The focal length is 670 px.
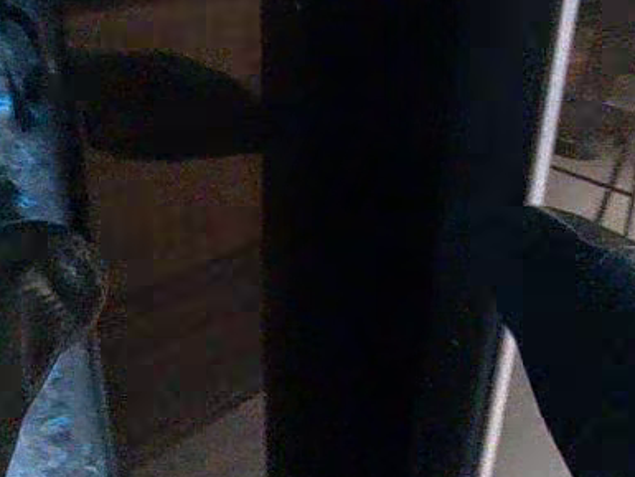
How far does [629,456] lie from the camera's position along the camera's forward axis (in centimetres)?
7.2

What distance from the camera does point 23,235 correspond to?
0.083 metres

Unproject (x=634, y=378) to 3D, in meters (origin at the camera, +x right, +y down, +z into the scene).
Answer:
(0.032, 0.014, 0.073)

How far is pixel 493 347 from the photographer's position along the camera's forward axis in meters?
0.111

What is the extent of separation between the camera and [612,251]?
3.15 inches

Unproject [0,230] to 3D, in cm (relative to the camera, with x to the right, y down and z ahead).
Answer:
(-4.0, -0.1, 8.2)

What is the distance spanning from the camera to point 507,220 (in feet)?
0.367

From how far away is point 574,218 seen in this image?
0.295ft

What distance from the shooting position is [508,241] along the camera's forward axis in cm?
10.7

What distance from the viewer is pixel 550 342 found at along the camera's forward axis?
0.084m

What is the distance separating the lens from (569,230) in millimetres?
86

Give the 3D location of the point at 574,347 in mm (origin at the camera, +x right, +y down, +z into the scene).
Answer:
(28, 12, 78)
